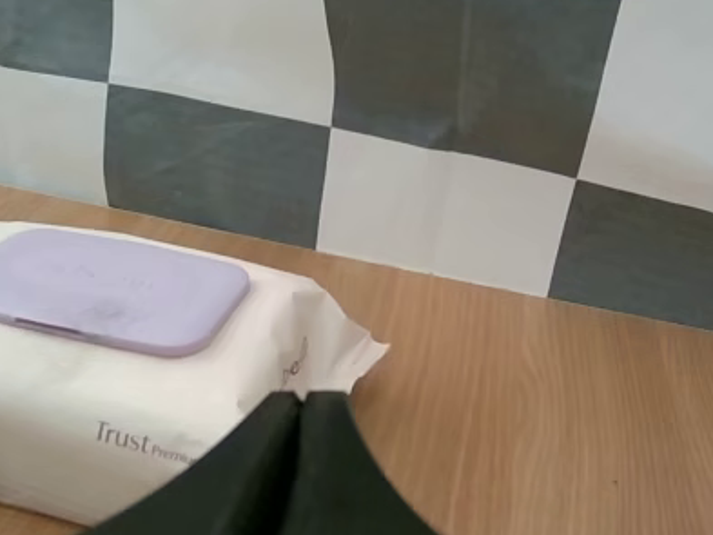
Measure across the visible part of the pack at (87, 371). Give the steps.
Physical span ≈ 11.2 cm
Opposite edges: (56, 517), (117, 235)
Apparent span = √((117 − 56)² + (517 − 235)²) = 289 px
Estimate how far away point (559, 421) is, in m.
0.35
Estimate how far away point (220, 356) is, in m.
0.25
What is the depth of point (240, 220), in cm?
48.3
